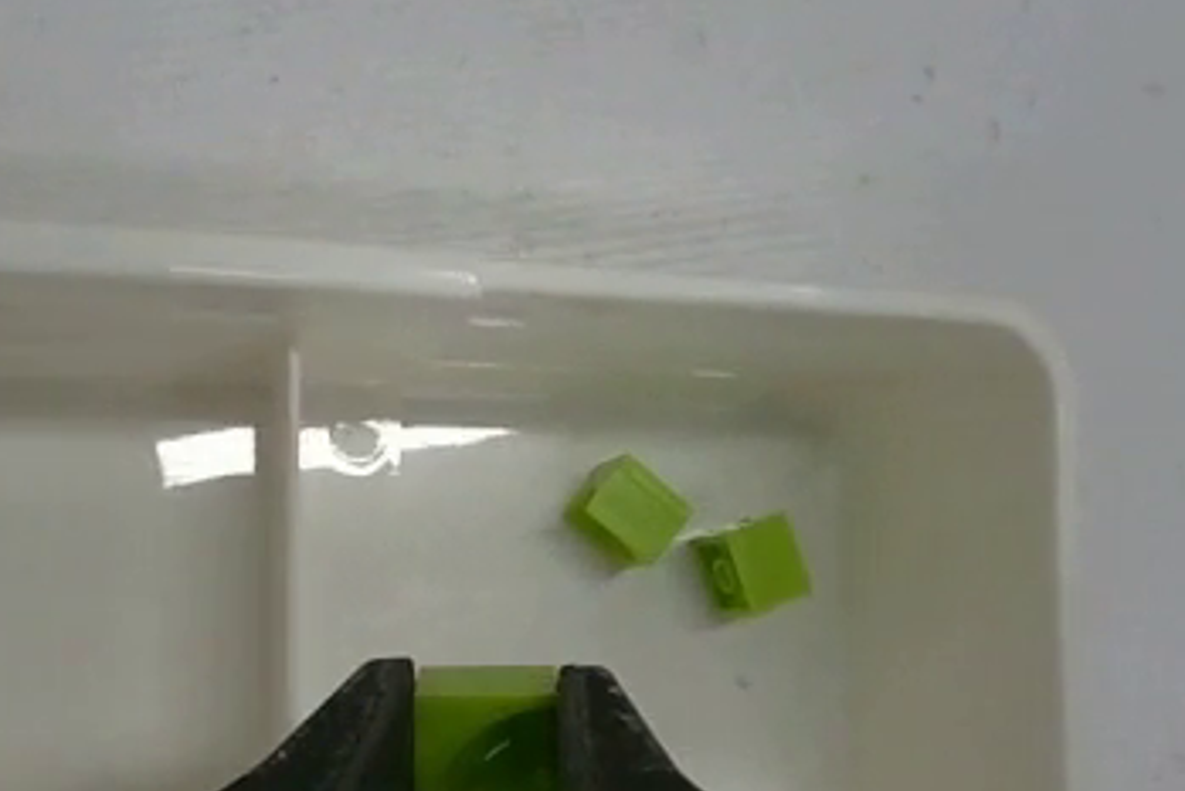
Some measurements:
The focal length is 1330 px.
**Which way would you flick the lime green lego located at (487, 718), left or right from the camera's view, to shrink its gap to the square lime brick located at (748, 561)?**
right

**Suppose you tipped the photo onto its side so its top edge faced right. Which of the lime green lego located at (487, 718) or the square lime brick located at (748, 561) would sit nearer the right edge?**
the square lime brick

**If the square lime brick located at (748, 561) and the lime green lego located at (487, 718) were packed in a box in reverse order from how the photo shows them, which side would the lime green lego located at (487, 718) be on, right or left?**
right

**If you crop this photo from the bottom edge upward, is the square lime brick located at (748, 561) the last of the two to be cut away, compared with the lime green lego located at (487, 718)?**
yes

